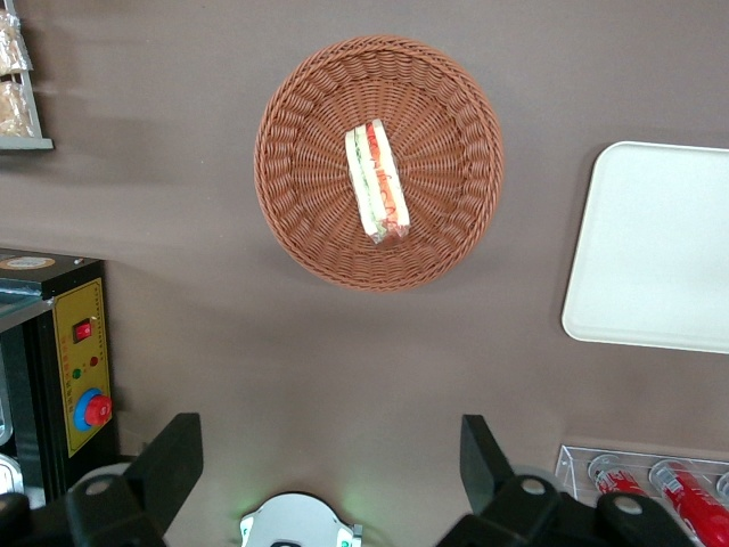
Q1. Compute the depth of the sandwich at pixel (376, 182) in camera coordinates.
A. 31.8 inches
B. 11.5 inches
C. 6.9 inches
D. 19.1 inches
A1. D. 19.1 inches

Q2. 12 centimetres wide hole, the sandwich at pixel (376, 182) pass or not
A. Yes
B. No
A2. A. Yes

